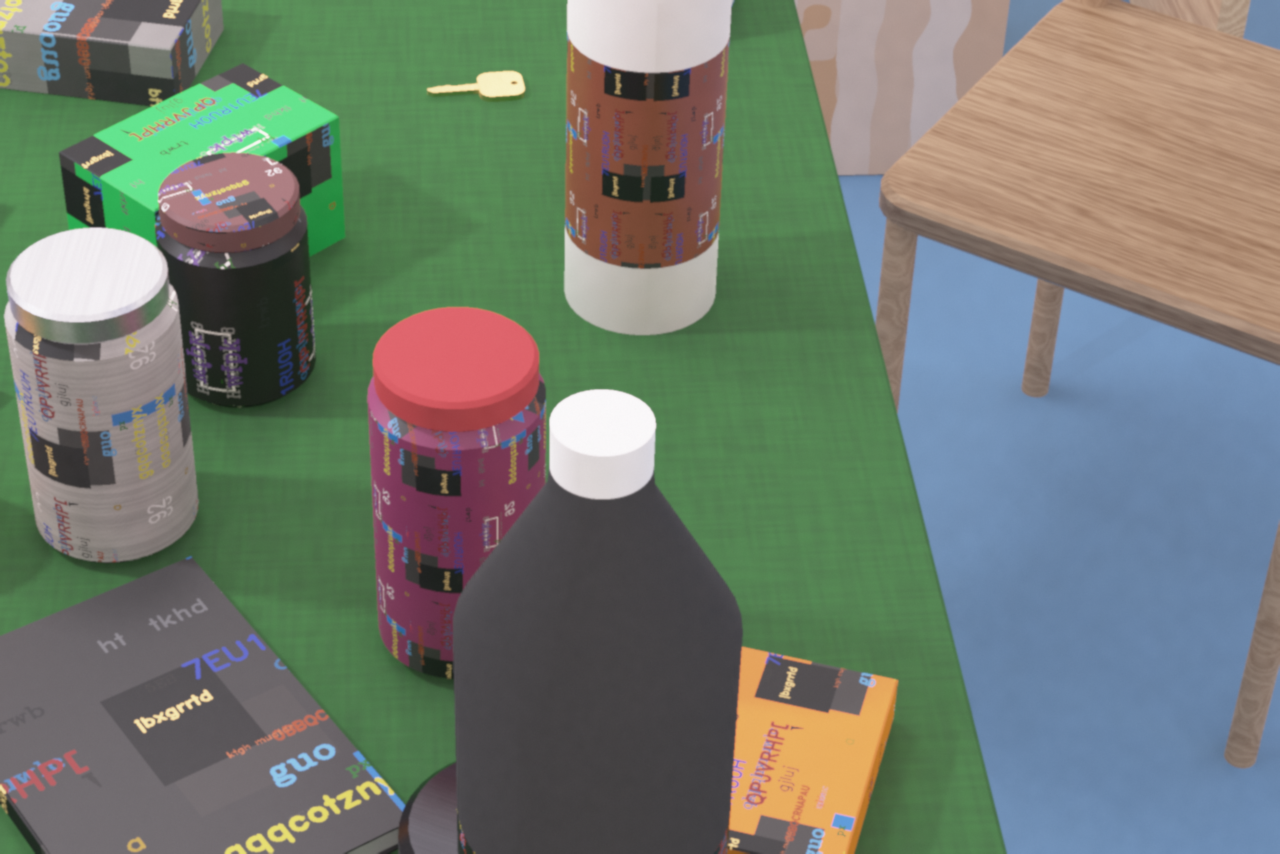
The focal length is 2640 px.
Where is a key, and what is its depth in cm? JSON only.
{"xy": [488, 87], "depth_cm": 146.9}
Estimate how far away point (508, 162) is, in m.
1.42
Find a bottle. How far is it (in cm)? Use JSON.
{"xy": [596, 661], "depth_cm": 76.3}
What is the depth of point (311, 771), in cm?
105.0
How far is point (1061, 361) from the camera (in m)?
2.79
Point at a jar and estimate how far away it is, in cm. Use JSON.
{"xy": [239, 277], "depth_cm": 119.4}
